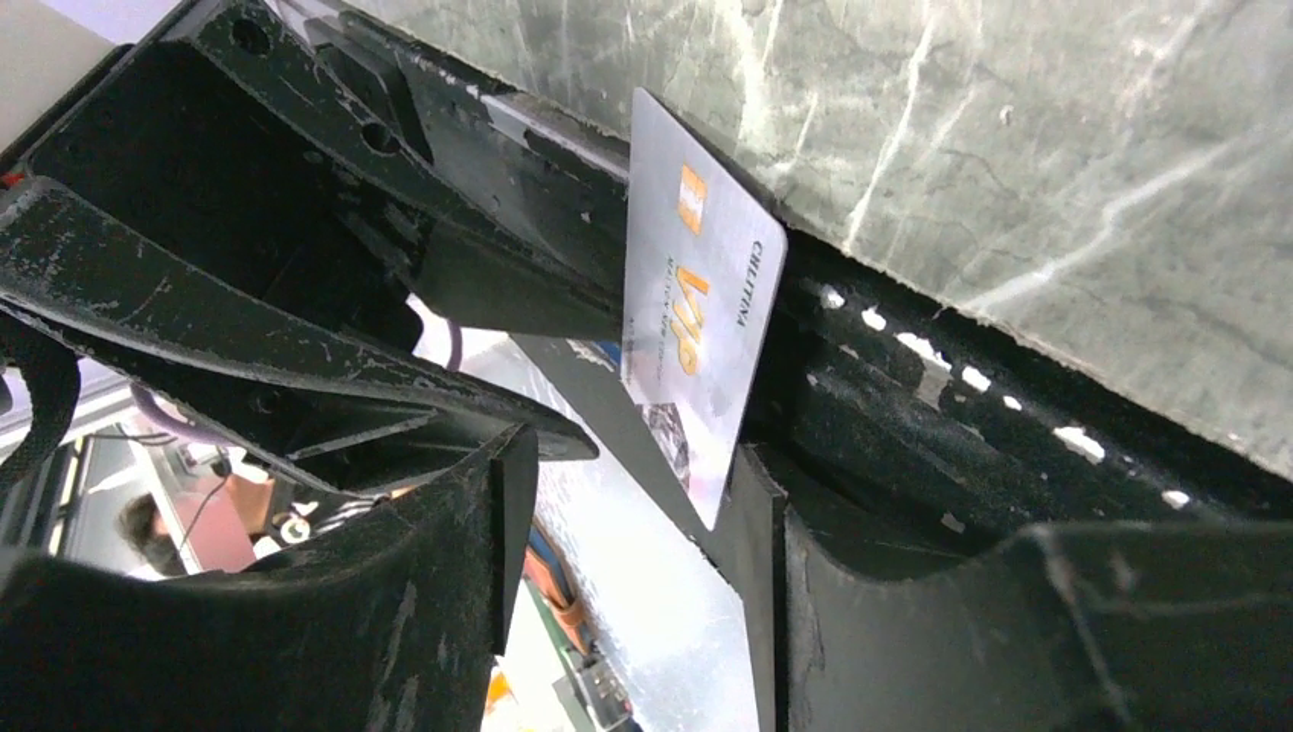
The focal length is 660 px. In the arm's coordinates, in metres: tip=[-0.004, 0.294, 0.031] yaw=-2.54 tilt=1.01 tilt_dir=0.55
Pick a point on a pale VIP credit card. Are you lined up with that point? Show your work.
Pale VIP credit card: at (706, 240)
Where the gripper would land if lowered straight down: (684, 419)
Error right in the image ≈ -0.003 m
Error up in the image ≈ 0.047 m
Image right, in the arm's axes = (cos(yaw), sin(yaw)) = (cos(-2.54), sin(-2.54)) = (-0.824, -0.566)
Image up, in the arm's axes = (-sin(yaw), cos(yaw)) = (0.566, -0.824)
Move = error right × image right + error up × image up = -0.003 × (-0.824, -0.566) + 0.047 × (0.566, -0.824) = (0.029, -0.037) m
New position = tip + move = (-0.004, 0.294) + (0.029, -0.037) = (0.025, 0.257) m
Length of the move = √(0.029² + (-0.037)²) = 0.047 m
Lined up (within 0.02 m)? 0.047 ≥ 0.02, so no
